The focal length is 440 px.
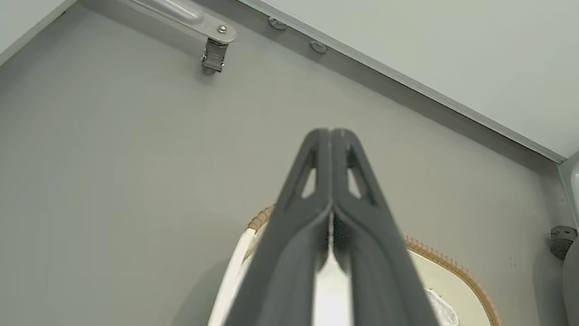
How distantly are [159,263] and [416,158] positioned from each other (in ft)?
1.58

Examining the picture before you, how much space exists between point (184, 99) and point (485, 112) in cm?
55.5

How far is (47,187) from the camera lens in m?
0.51

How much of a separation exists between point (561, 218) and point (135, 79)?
0.84 metres

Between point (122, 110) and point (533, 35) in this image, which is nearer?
point (122, 110)

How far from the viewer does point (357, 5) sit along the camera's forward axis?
0.70m

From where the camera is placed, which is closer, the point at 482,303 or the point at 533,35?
the point at 482,303

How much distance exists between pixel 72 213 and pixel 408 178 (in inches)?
20.16

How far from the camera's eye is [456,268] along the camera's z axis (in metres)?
0.48

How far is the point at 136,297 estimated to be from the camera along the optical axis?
0.49 metres

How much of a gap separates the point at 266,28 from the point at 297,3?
122 mm

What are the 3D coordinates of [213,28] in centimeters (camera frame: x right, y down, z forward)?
(-11.4, -20.5, 65.4)

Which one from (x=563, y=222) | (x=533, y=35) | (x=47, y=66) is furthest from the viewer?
(x=563, y=222)

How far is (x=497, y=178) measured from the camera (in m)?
0.85

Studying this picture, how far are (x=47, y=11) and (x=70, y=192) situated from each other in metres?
0.22

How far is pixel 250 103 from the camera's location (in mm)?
702

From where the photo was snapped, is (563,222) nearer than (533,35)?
No

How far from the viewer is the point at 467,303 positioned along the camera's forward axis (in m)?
0.48

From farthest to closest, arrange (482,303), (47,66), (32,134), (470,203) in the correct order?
(470,203) > (47,66) > (32,134) > (482,303)

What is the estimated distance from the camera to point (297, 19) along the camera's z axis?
2.430ft

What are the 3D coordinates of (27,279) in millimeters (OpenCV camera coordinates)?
(-261, 116, 459)

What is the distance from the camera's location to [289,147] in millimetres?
680

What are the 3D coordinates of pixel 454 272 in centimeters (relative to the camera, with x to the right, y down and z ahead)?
(18.3, 12.0, 48.0)
